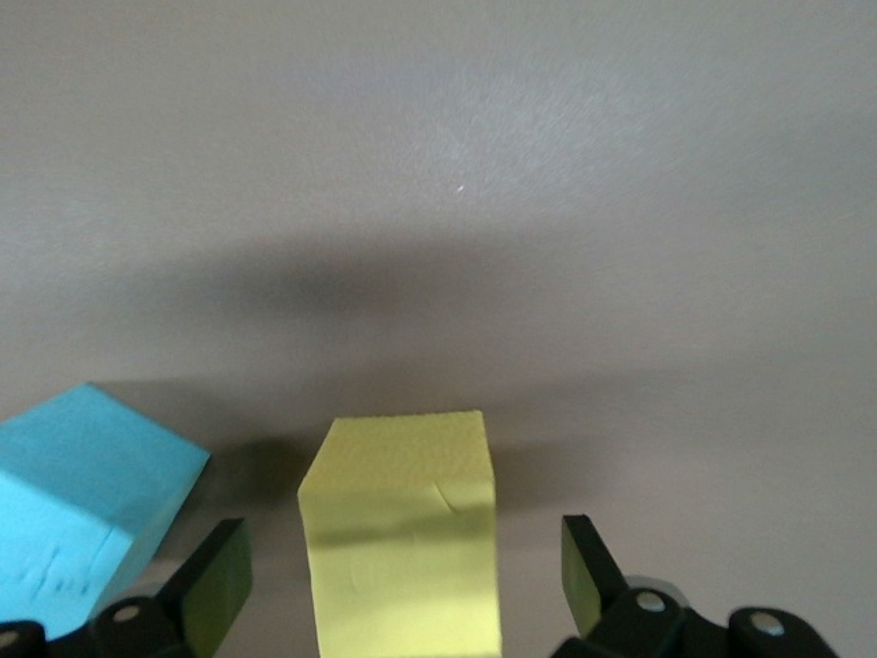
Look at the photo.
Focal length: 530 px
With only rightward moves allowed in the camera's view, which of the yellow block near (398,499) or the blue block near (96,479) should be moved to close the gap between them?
the blue block

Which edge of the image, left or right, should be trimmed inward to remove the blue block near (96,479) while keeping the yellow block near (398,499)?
left

